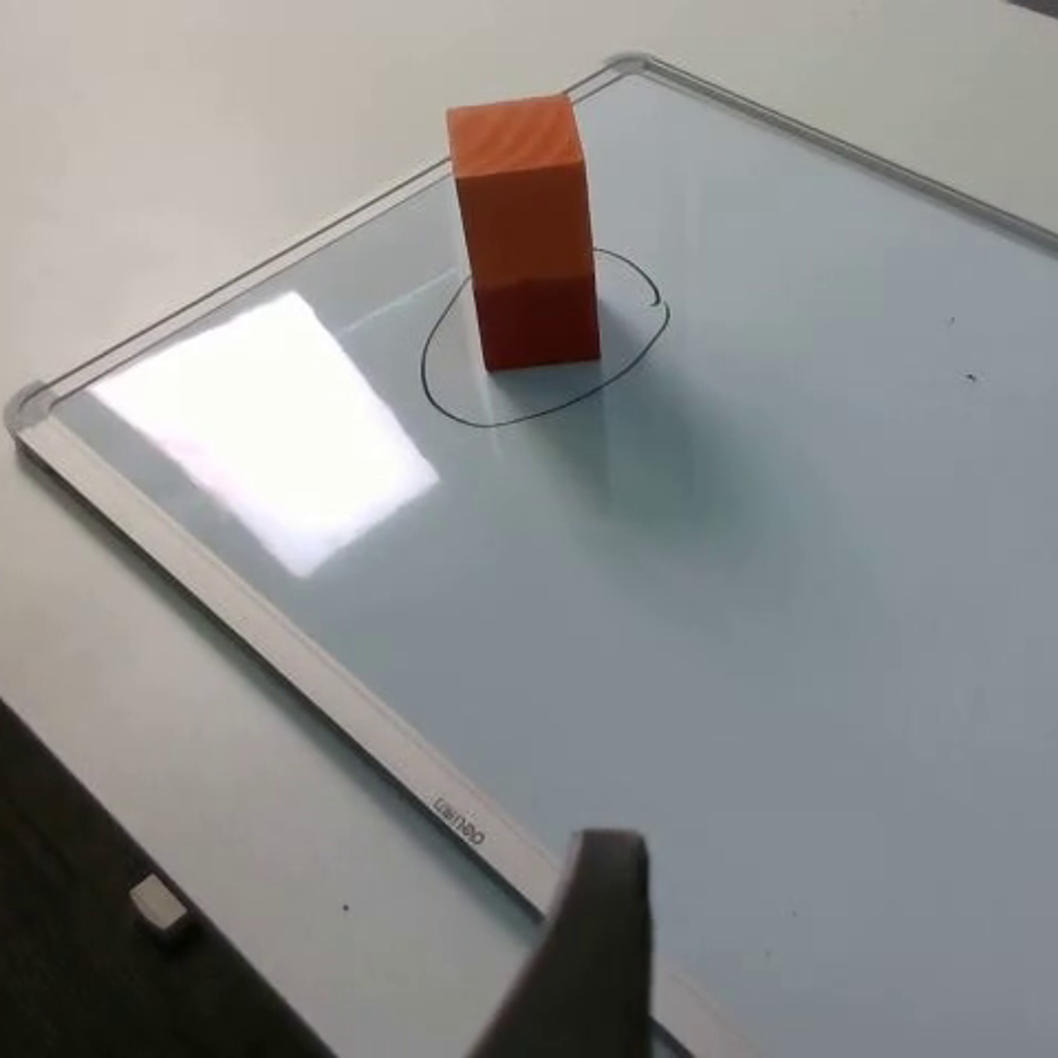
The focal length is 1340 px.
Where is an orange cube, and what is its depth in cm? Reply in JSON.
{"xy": [521, 188], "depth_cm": 49.9}
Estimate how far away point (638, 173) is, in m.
0.672
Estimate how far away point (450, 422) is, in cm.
55.3
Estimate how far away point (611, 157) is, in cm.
68.2
